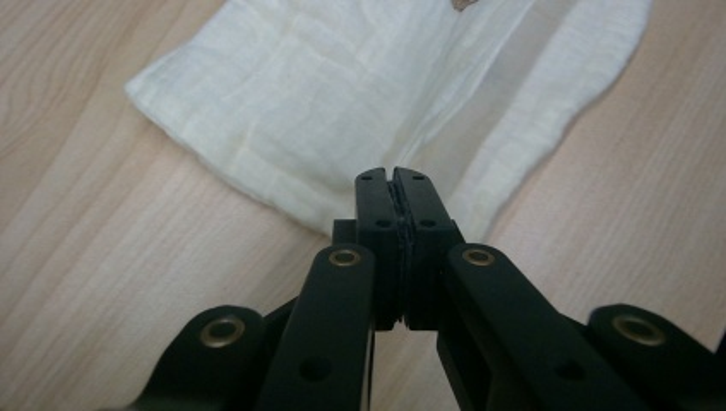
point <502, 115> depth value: 0.152 meters
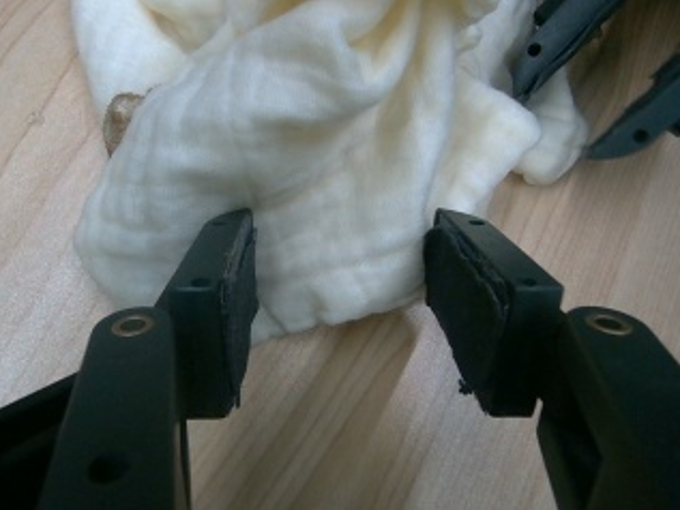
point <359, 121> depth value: 0.091 meters
